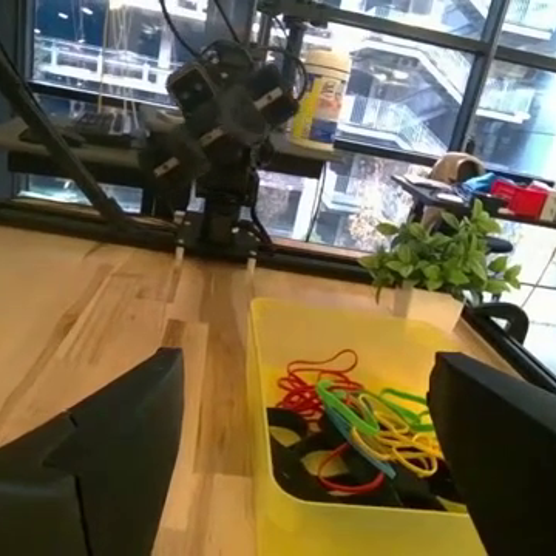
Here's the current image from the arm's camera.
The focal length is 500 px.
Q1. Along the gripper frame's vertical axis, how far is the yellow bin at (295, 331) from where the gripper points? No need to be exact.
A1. Down: 16 cm.

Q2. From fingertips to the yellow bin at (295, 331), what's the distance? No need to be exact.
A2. Approximately 37 cm.

